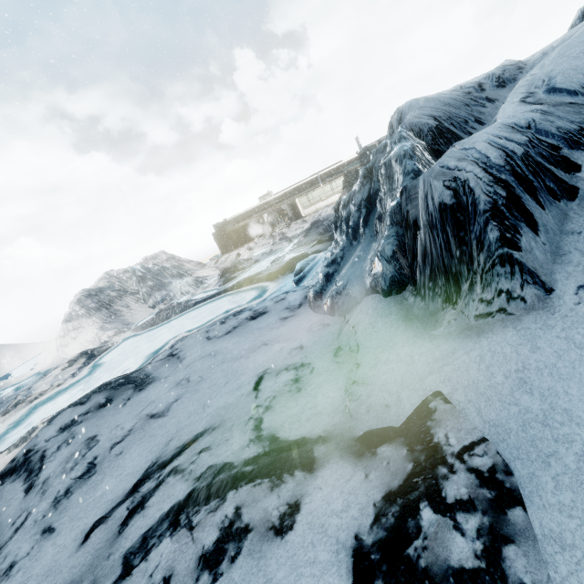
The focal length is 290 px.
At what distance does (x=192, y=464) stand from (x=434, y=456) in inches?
175

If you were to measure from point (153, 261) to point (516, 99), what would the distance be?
135ft

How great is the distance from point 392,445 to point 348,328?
4172mm

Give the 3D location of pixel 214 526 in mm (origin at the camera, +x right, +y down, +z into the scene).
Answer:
(-1042, 3162, 3945)

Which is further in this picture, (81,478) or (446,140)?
(446,140)

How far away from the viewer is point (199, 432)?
684 centimetres

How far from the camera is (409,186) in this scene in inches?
235

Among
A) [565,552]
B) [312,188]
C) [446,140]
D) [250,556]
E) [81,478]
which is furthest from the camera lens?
[312,188]

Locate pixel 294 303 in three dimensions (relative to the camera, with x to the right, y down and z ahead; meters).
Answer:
(0.10, 0.48, 12.23)

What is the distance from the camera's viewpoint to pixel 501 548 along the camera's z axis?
8.32 ft

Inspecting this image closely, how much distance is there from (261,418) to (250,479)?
168 centimetres

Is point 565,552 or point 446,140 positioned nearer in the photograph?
point 565,552

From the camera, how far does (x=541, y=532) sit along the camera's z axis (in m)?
2.51

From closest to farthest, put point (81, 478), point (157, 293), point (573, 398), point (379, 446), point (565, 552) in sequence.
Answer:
point (565, 552), point (573, 398), point (379, 446), point (81, 478), point (157, 293)

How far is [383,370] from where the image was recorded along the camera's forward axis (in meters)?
5.56

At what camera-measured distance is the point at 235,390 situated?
26.2 feet

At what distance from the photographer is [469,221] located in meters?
4.78

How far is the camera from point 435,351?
489cm

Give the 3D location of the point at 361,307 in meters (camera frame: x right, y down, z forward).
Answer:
(1.95, 0.45, 8.16)

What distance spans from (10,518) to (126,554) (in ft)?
18.0

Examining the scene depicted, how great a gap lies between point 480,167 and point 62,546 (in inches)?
401

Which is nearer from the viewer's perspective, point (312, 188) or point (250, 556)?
point (250, 556)

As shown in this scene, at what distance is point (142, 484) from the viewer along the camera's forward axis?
601 centimetres
